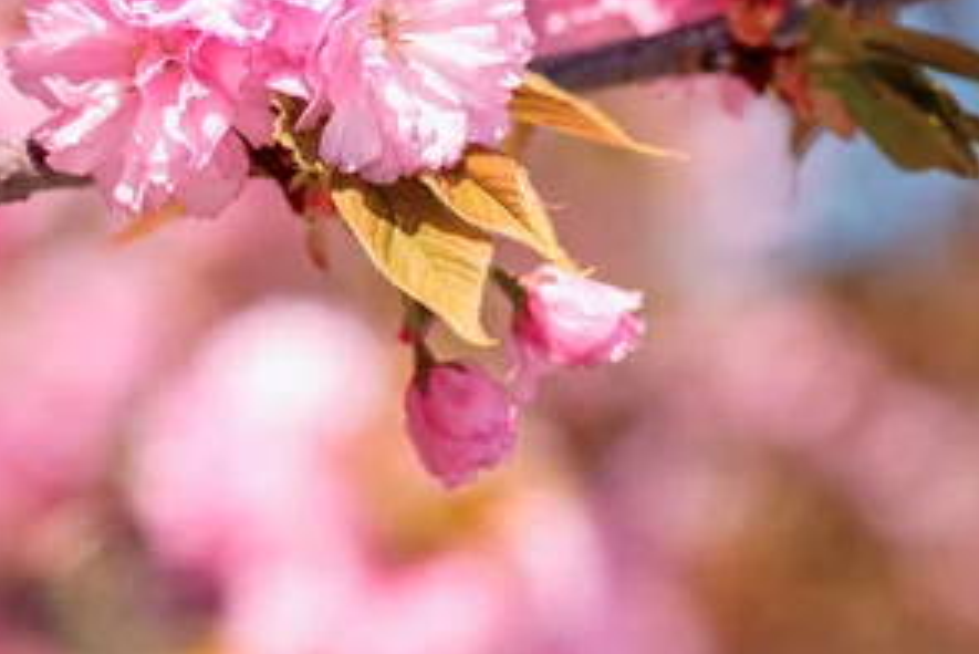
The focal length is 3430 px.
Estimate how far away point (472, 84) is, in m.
0.563
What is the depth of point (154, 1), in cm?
55.2
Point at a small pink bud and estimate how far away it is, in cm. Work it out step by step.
Pixel: (572, 323)
Endpoints: (512, 343), (642, 303)
Apparent size = √((642 − 512)² + (343 − 303)²) = 136 px
Actual size ≈ 2.3 cm
Depth = focal length × actual size ÷ apparent size = 3430 × 2.3 ÷ 136 = 58.0 cm
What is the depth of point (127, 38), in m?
0.558
